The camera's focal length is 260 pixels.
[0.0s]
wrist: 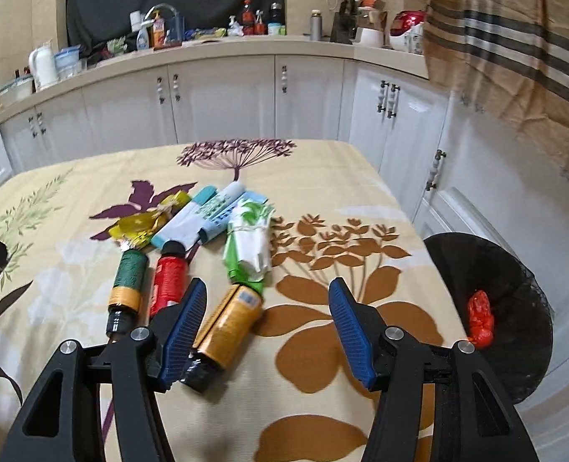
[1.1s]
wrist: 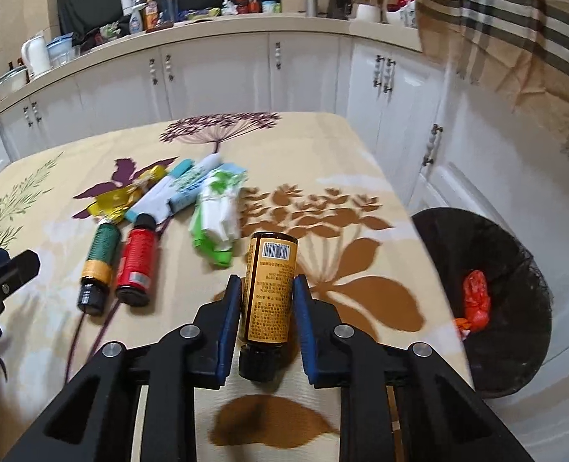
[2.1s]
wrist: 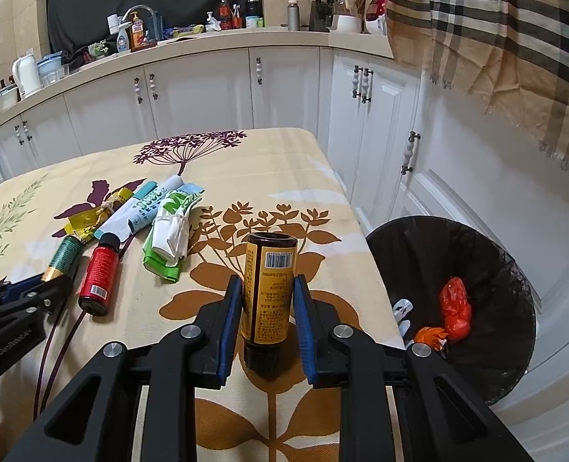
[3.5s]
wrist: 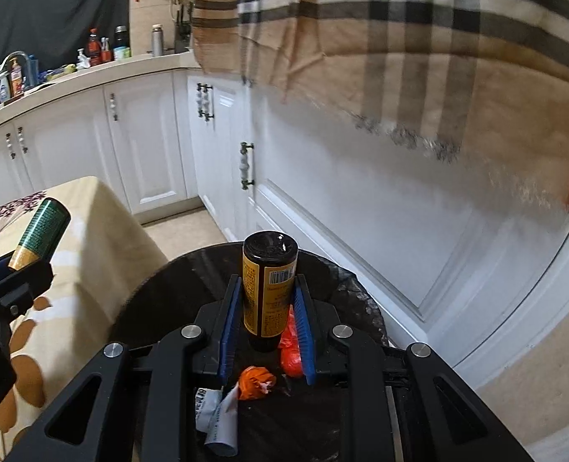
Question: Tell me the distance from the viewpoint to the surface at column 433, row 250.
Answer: ~0.256 m.

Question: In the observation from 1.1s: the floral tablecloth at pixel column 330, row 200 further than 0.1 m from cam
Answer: Yes.

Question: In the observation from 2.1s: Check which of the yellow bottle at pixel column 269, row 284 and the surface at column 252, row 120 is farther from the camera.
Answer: The surface at column 252, row 120.

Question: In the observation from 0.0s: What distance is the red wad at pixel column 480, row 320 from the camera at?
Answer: ~0.308 m.

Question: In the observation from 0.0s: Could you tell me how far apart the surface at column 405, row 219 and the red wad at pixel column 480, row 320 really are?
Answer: ~0.260 m.

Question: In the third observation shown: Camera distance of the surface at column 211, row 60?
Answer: ~0.824 m.

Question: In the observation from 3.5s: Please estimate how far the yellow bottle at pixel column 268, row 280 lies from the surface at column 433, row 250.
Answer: ~0.230 m.

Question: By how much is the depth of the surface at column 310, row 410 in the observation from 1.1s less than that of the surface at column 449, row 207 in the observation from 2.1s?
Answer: 0.373 m.

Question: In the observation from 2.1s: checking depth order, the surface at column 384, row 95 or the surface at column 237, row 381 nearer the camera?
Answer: The surface at column 237, row 381.

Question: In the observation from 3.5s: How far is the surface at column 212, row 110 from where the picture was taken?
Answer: ~0.697 m.

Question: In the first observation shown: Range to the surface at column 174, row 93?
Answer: ~0.874 m.

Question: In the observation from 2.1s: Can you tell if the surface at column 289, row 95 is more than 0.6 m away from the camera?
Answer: Yes.

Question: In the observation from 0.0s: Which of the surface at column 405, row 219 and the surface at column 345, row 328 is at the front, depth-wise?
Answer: The surface at column 345, row 328.

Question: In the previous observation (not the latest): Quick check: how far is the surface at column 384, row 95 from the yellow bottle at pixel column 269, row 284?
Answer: ~0.732 m.

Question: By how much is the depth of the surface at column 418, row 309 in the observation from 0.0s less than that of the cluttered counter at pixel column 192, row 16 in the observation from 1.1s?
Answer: 0.860 m.

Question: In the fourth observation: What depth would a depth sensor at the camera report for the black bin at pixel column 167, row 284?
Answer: ~0.280 m.

